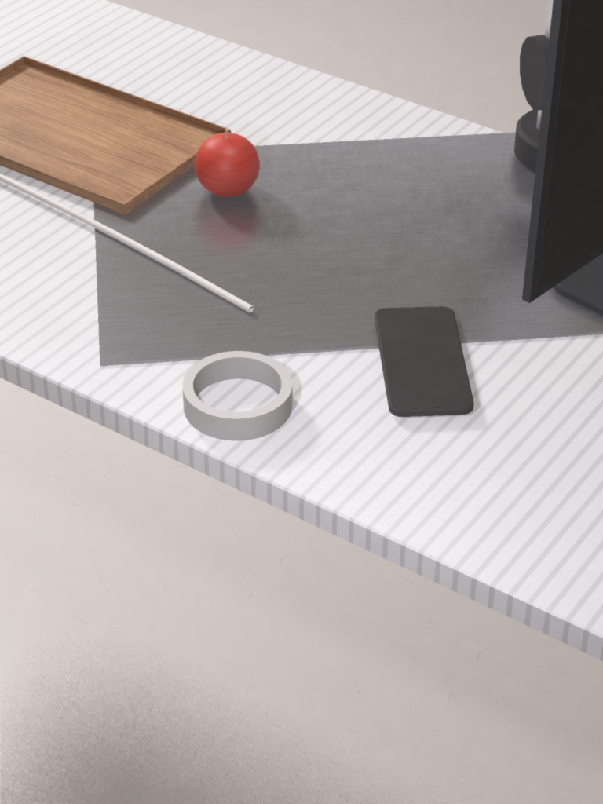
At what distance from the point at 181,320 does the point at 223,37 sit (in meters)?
2.576

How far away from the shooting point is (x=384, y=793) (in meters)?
2.350

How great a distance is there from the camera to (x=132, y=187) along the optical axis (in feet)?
5.824

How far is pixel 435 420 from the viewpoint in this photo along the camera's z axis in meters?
1.496

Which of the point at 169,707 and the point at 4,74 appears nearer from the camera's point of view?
the point at 4,74

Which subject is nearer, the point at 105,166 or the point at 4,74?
the point at 105,166

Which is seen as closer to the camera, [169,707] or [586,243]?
[586,243]

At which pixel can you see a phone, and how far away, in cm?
[422,362], 154.2 cm

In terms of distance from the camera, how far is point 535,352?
157.3 centimetres

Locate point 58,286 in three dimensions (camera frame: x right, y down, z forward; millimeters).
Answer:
(-229, -109, 1648)

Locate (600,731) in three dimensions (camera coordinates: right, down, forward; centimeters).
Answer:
(41.6, 45.9, 243.7)

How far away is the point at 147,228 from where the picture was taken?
5.646ft

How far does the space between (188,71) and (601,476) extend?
78.9 cm

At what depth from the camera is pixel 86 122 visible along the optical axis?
6.160ft

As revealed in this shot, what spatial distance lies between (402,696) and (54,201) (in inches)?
40.93

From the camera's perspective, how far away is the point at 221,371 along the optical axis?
5.022 feet

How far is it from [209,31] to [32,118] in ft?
7.455

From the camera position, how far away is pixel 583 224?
1.463 meters
